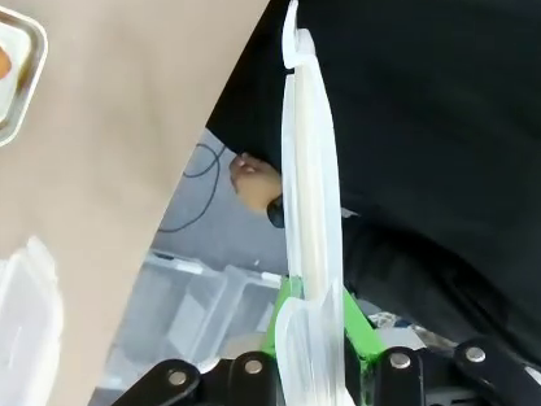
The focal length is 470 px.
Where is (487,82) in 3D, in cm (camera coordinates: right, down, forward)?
(20.3, -11.4, 40.5)

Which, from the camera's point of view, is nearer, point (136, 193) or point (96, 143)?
point (96, 143)

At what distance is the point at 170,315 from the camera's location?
1.737m

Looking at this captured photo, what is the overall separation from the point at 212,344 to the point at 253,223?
0.505 m

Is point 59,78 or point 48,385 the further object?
point 59,78

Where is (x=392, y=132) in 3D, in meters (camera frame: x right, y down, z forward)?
(0.125, -0.072, 0.472)

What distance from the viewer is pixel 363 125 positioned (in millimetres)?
493

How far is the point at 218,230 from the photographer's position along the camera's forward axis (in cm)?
178.1

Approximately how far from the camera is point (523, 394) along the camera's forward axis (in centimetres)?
8.5

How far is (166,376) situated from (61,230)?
1.564 feet

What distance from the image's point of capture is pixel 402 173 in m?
0.465

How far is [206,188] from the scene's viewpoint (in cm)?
168.5

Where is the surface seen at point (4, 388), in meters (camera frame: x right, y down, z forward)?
(-0.291, 0.199, 0.429)

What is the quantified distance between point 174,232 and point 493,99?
1.397 metres

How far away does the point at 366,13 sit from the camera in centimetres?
50.3

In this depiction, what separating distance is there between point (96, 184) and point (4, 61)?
0.605 ft

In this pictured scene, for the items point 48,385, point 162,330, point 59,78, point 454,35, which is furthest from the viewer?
point 162,330

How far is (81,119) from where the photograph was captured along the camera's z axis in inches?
19.48

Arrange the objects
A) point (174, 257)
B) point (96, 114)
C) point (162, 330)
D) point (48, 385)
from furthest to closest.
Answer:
point (162, 330), point (174, 257), point (96, 114), point (48, 385)

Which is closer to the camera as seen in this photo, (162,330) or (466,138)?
(466,138)

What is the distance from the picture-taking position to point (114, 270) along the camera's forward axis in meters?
0.585

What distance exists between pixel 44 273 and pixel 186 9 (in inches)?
12.96

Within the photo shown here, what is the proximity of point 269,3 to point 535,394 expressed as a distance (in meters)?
0.575
